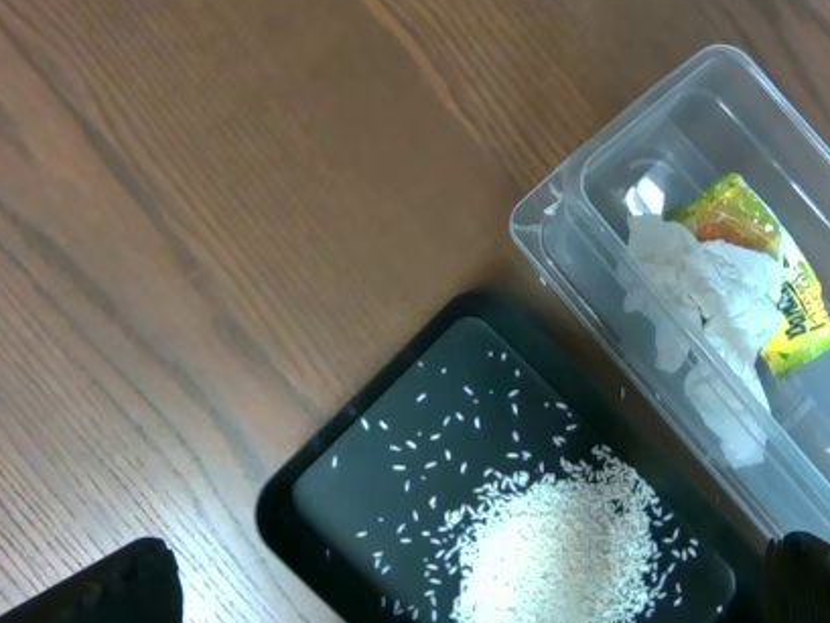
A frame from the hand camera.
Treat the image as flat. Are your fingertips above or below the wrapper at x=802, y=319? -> below
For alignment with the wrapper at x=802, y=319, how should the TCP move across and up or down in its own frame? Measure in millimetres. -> right: 208; down: 96
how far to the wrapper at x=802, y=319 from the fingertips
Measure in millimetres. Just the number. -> 377
